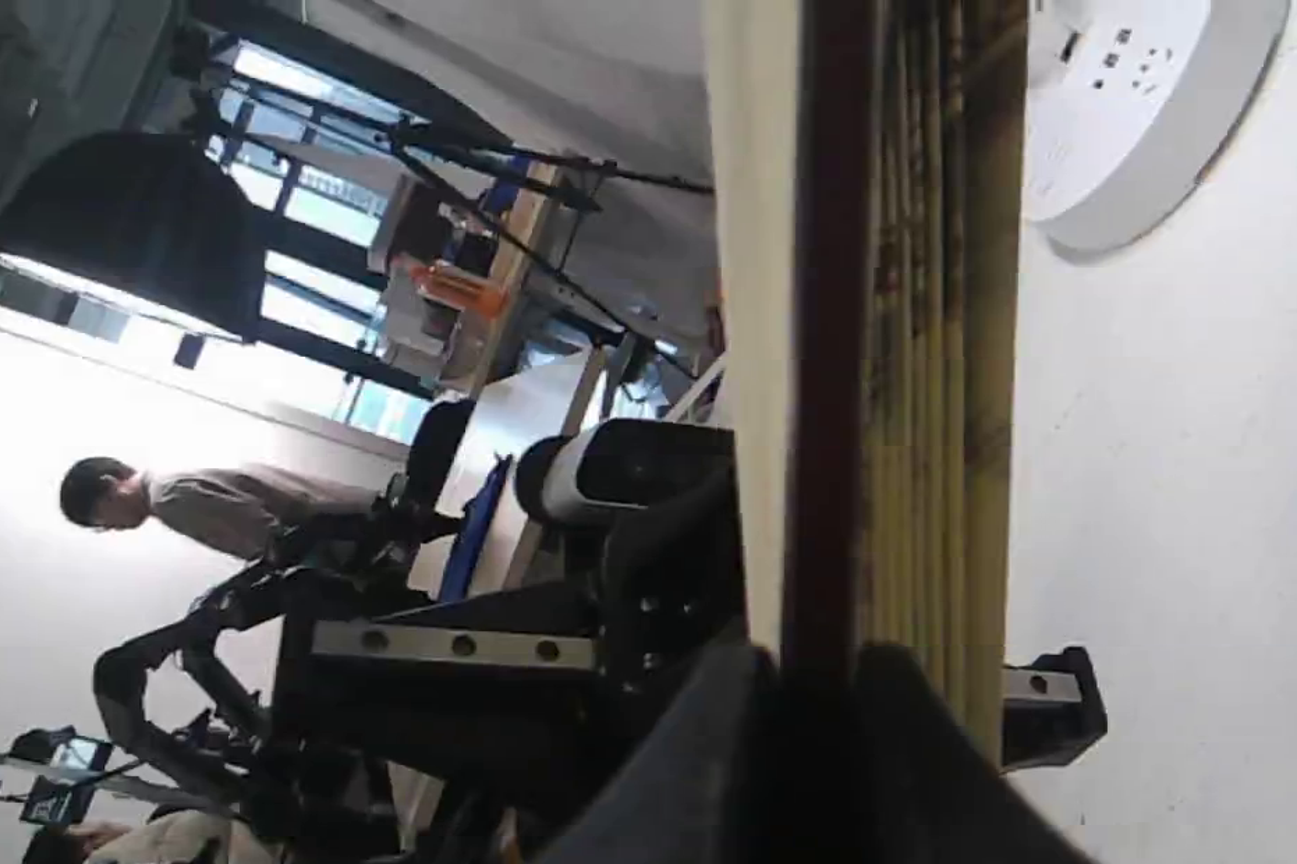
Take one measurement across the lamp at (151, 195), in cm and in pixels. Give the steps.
Actual size ≈ 49.1 cm
Opposite edges: (113, 306), (173, 135)
Size in the image = √((173 − 113)² + (306 − 135)²) = 181 px
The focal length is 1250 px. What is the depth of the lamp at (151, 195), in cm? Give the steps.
Depth = focal length × actual size ÷ size in the image = 1250 × 49.1 ÷ 181 = 339.1 cm
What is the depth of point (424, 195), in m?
3.363
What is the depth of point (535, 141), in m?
2.964
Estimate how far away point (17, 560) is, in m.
3.387
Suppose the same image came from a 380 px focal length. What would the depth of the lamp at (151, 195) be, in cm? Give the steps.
Depth = focal length × actual size ÷ size in the image = 380 × 49.1 ÷ 181 = 103.1 cm
